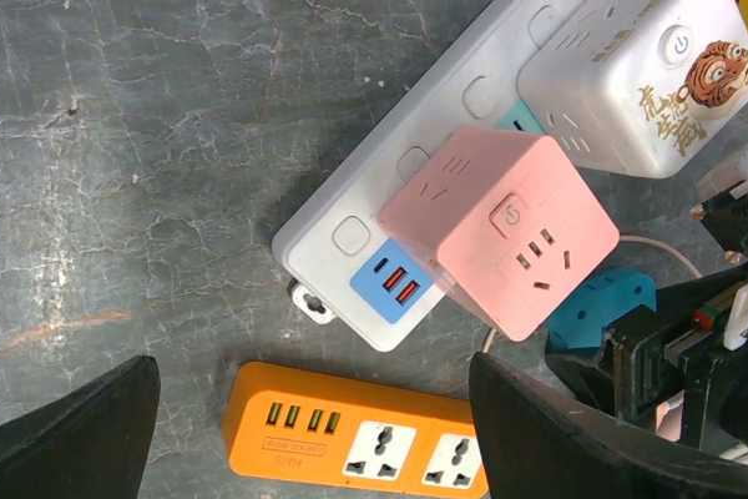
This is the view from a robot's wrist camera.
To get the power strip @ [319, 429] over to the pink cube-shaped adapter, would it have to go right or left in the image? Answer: right
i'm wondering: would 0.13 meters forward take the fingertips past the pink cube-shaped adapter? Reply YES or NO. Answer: YES
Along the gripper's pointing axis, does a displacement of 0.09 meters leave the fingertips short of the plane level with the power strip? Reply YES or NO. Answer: NO
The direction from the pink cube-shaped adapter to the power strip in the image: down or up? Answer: down
